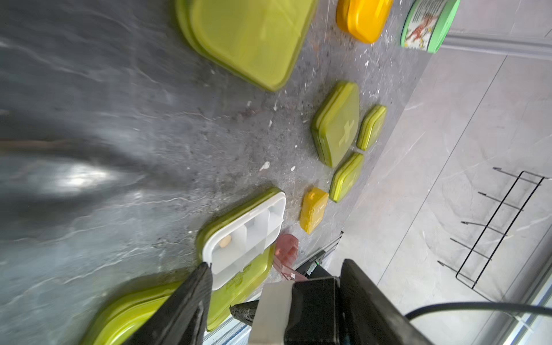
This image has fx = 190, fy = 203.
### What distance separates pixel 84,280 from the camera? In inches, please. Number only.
3.8

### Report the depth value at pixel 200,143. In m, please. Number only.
0.115

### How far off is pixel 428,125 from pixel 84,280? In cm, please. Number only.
85.1

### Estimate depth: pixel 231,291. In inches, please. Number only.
8.5

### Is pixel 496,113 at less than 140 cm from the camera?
yes

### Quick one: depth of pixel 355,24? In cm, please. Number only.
15.9

